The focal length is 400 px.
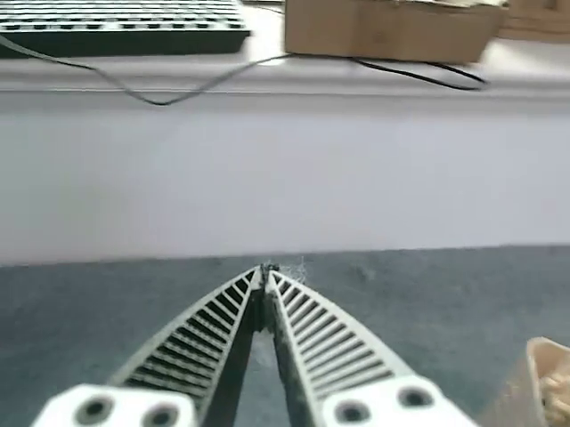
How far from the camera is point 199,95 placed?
0.379m

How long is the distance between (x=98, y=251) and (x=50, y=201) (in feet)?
0.272

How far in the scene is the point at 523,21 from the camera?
423 mm

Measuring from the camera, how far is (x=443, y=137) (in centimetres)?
44.7

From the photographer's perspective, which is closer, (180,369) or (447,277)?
(180,369)

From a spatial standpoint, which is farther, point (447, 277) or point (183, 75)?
point (447, 277)

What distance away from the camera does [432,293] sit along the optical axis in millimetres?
539

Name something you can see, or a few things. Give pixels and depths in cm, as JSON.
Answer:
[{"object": "pale wall", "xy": [285, 178], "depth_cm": 47.4}]

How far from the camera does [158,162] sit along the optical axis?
17.10 inches

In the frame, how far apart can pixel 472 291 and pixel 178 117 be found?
0.442 metres

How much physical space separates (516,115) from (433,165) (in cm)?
9.7

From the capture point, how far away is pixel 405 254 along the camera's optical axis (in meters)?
0.583

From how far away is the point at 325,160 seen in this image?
458 millimetres

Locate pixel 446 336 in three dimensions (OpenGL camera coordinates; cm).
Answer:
(20.6, -15.6, -49.2)

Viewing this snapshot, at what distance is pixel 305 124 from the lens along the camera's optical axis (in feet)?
1.373

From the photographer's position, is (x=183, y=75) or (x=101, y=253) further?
(x=101, y=253)

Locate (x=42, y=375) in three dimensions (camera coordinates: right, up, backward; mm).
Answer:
(-229, -163, -394)

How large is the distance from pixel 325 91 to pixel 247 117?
81mm
